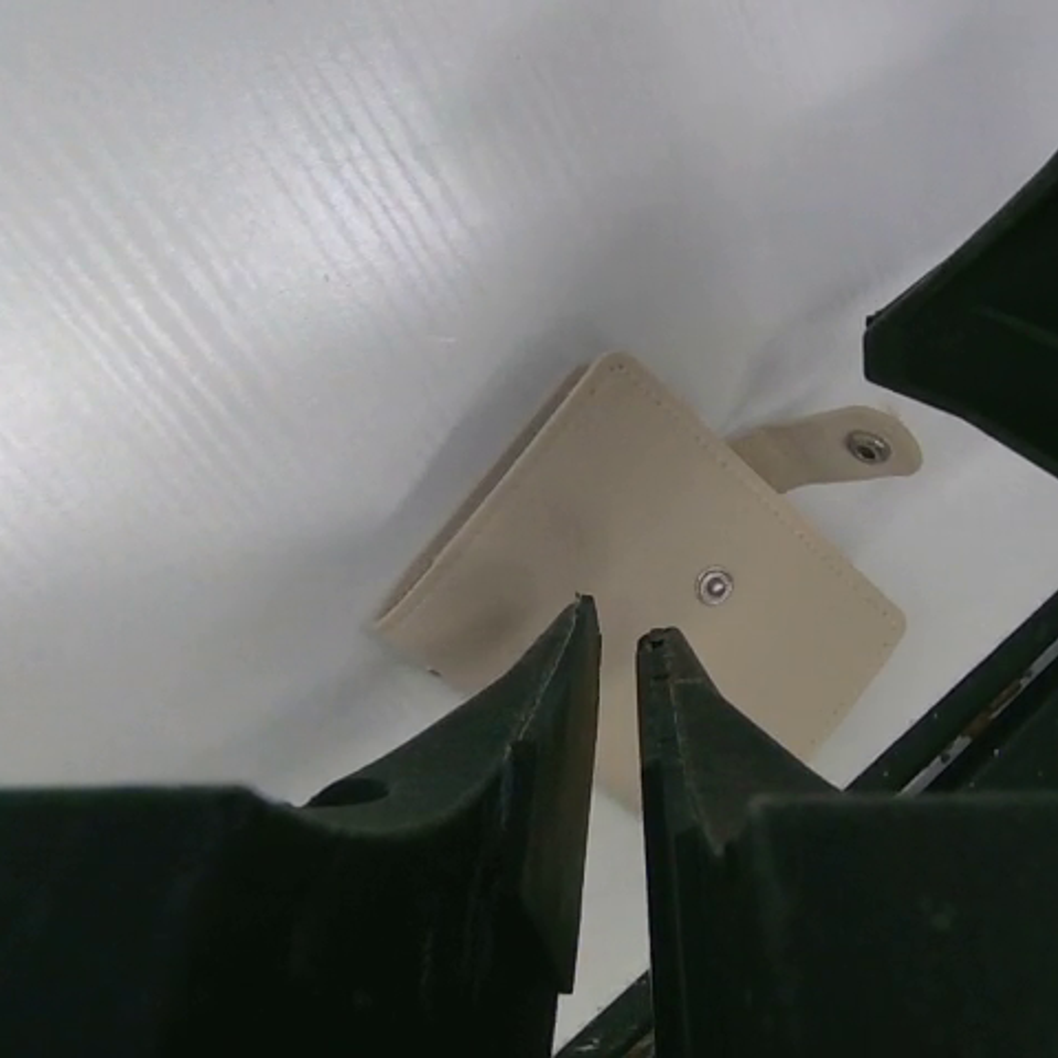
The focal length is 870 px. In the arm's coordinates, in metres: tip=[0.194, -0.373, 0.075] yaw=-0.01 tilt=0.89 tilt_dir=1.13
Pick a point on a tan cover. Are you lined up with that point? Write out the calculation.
Tan cover: pixel (618, 497)
Going straight down, the gripper lands at: (538, 613)
Offset right in the image ≈ 0.015 m
Offset up in the image ≈ 0.025 m
Image right, in the arm's axes = (cos(yaw), sin(yaw)) = (cos(-0.01), sin(-0.01)) = (1.000, -0.010)
Image up, in the arm's axes = (-sin(yaw), cos(yaw)) = (0.010, 1.000)
Move = offset right × image right + offset up × image up = 0.015 × (1.000, -0.010) + 0.025 × (0.010, 1.000) = (0.015, 0.025) m
Target = tip + move = (0.194, -0.373) + (0.015, 0.025) = (0.209, -0.348) m
Distance to move = √(0.015² + 0.025²) = 0.029 m
Lined up (within 0.02 m)? 0.029 ≥ 0.02, so no
